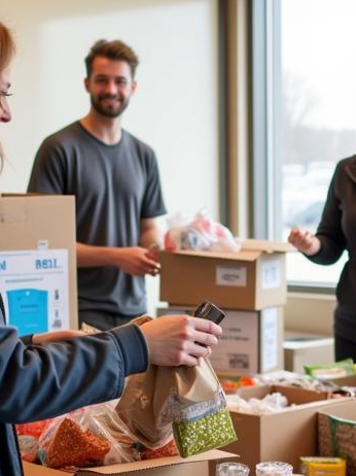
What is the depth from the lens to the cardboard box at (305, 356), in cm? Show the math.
Opposite edges: (283, 354), (333, 354)
True span parallel to the image plane ~ 22.5 cm
Span in the image = 333 - 283 = 50 px
Focal length ~ 1210 px
Depth = focal length * true span / span in the image = 1210 * 22.5 / 50 = 544.5 cm
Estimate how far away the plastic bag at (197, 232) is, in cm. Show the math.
Opposite edges: (164, 240), (237, 239)
True span parallel to the image plane ~ 24.1 cm
Span in the image = sqrt((237 - 164)**2 + (240 - 239)**2) = 73 px
Depth = focal length * true span / span in the image = 1210 * 24.1 / 73 = 399.5 cm
